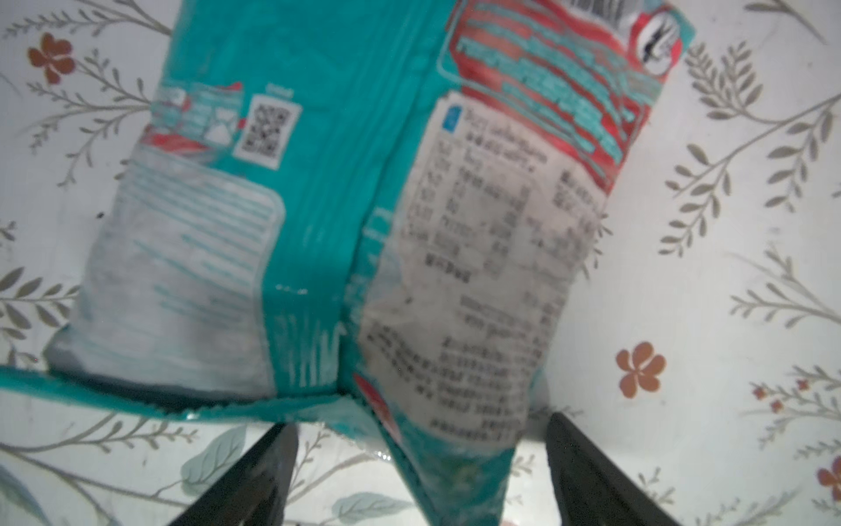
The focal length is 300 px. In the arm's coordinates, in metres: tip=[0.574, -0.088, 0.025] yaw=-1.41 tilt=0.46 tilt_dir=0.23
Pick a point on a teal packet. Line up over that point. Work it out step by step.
Teal packet: pixel (319, 104)
Where the gripper would land: (418, 434)
Gap right in the image ≈ -0.020 m
Gap up in the image ≈ 0.082 m
Image right, in the arm's axes = (cos(yaw), sin(yaw)) = (cos(-1.41), sin(-1.41)) = (0.160, -0.987)
Image up, in the arm's axes = (-sin(yaw), cos(yaw)) = (0.987, 0.160)
Move = gap right × image right + gap up × image up = -0.020 × (0.160, -0.987) + 0.082 × (0.987, 0.160) = (0.078, 0.033) m
New position = tip + move = (0.574, -0.088) + (0.078, 0.033) = (0.652, -0.055) m
Distance to move = √(0.078² + 0.033²) = 0.085 m
Lined up before moving (within 0.02 m)? 0.085 ≥ 0.02, so no
